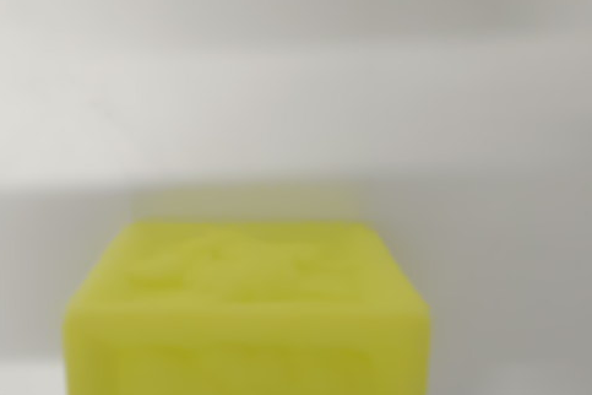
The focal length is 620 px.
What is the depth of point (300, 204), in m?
0.141
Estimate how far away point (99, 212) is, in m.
0.143
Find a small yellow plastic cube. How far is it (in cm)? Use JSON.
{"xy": [248, 357], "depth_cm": 9.8}
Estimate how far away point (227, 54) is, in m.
0.133
